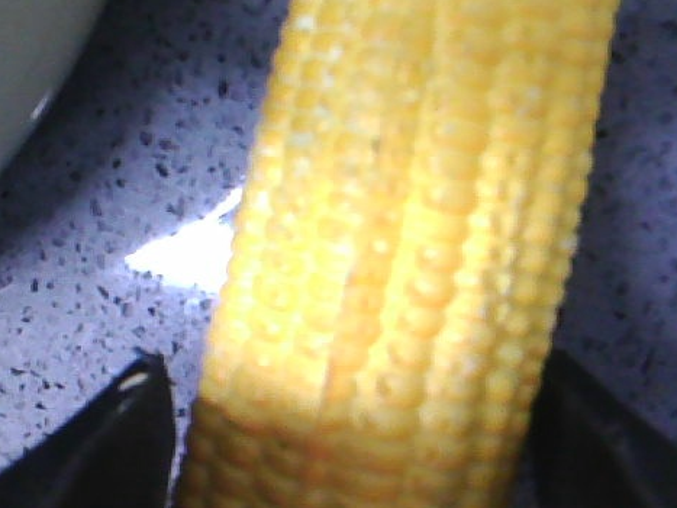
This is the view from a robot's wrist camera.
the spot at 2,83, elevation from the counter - 3.2 centimeters
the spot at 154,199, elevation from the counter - 0.0 centimeters
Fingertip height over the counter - 2.0 centimeters
